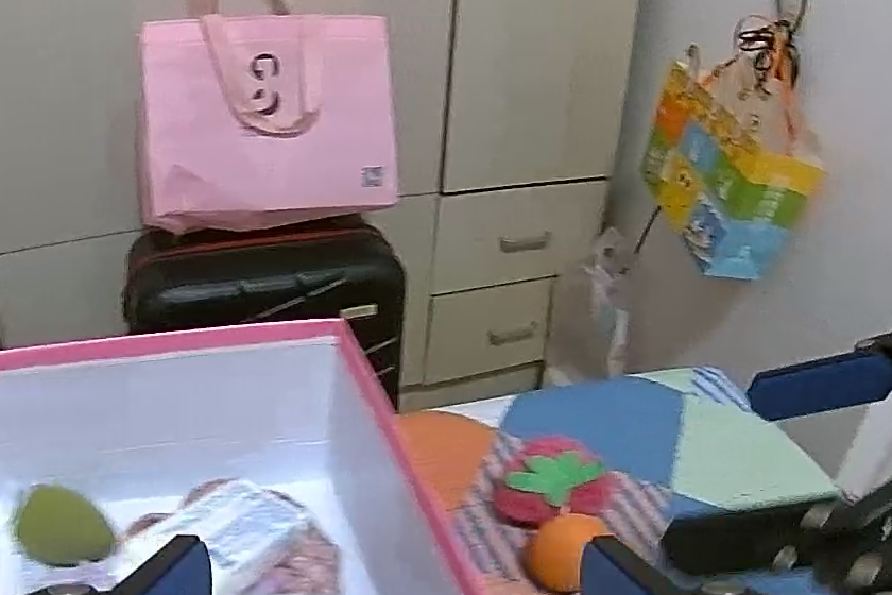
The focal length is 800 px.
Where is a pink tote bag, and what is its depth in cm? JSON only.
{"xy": [268, 133], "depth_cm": 94.8}
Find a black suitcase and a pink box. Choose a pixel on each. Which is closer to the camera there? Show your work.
Black suitcase: at (268, 298), depth ≈ 96.0 cm
Pink box: at (432, 517), depth ≈ 30.3 cm
Compare the depths: 30.3 < 96.0
Closer to the camera: pink box
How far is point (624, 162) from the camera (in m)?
1.33
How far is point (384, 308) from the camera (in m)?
1.03
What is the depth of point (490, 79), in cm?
116.7
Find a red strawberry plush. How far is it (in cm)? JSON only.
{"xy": [554, 478], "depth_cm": 43.2}
